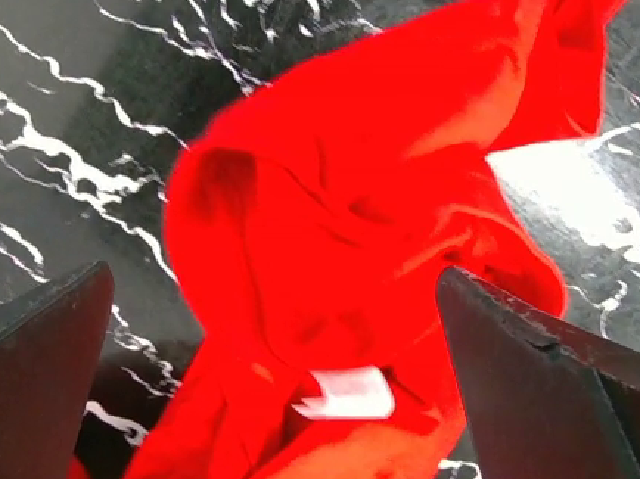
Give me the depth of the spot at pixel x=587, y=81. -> 24.0 centimeters
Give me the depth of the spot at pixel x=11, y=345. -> 9.4 centimeters
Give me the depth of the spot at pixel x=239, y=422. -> 26.7 centimeters
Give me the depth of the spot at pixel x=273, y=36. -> 26.3 centimeters
